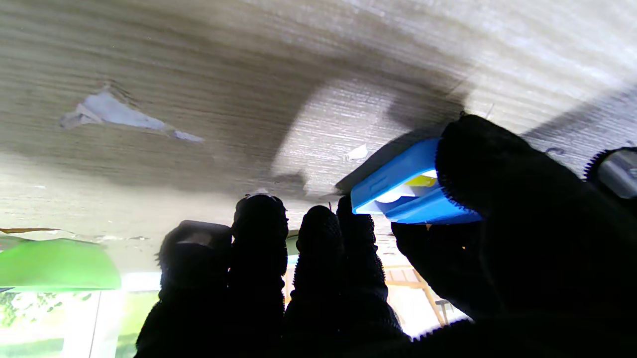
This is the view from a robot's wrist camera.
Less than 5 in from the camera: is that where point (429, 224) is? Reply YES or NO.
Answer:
NO
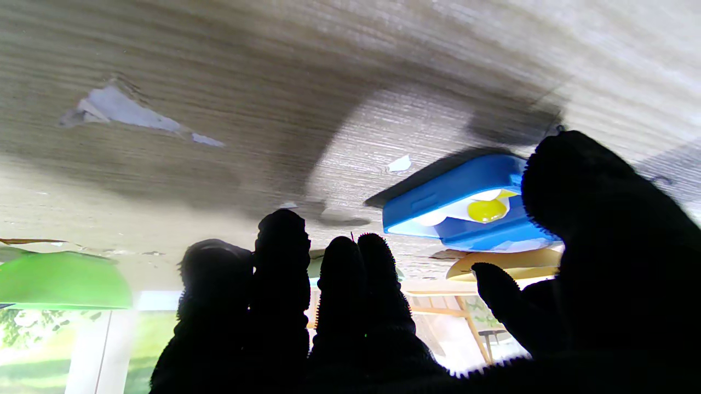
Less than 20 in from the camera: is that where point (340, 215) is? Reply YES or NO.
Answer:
YES
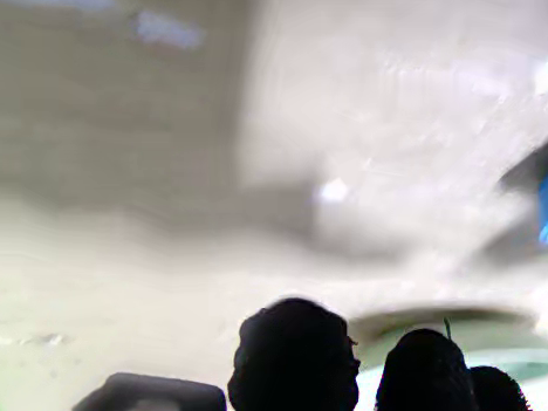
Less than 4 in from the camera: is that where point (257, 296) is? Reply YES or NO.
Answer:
NO
